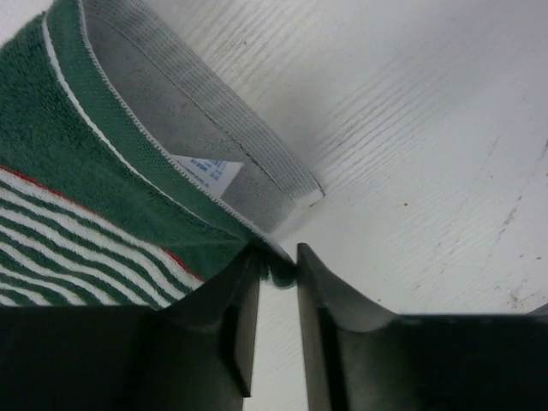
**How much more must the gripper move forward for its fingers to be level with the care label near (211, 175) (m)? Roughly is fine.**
~0.05 m

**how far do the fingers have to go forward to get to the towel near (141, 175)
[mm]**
~33 mm

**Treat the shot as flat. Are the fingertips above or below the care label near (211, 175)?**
below

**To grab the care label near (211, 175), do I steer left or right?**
left

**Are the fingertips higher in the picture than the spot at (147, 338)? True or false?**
true

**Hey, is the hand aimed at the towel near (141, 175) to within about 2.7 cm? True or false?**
false

